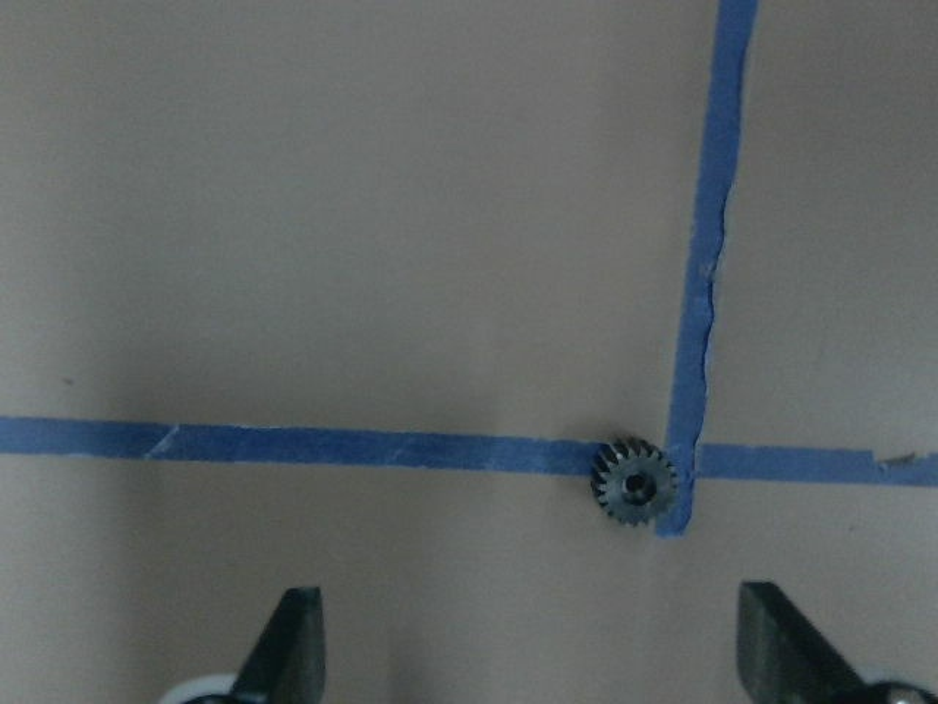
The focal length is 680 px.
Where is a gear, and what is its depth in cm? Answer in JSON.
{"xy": [633, 483], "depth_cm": 18.2}
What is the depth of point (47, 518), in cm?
18.3
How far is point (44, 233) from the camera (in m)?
0.172
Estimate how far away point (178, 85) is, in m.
0.168
